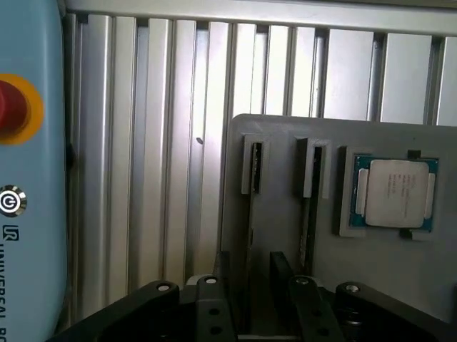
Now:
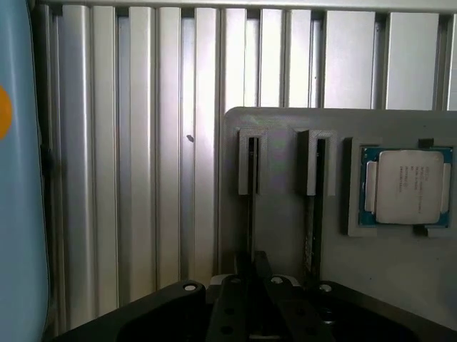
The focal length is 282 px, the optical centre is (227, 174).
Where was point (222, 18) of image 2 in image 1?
[233, 31]
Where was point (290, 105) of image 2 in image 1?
[292, 113]
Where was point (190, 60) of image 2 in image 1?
[202, 68]
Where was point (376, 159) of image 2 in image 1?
[368, 167]
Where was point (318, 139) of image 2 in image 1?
[315, 146]
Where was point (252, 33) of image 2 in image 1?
[260, 46]
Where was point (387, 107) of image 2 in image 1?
[381, 119]
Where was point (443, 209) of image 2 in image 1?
[427, 215]
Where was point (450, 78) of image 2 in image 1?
[440, 95]
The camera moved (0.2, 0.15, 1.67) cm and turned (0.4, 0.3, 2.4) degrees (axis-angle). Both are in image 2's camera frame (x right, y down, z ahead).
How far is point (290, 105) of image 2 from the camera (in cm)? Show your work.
In image 1: (292, 113)
Lens distortion: small
With the camera's turn undone = (292, 113) rotated by (-0.4, -0.3, -2.4) degrees = (288, 112)
Parallax in y = 112 - 105 = 7 px, too small to triangulate
Depth: about 17.5 cm
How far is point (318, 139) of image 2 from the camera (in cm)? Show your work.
In image 1: (315, 146)
Lens distortion: small
With the camera's turn undone = (315, 146) rotated by (-0.4, -0.3, -2.4) degrees = (312, 144)
Parallax in x = 312 - 318 = -6 px, too small to triangulate
Depth: about 14.7 cm
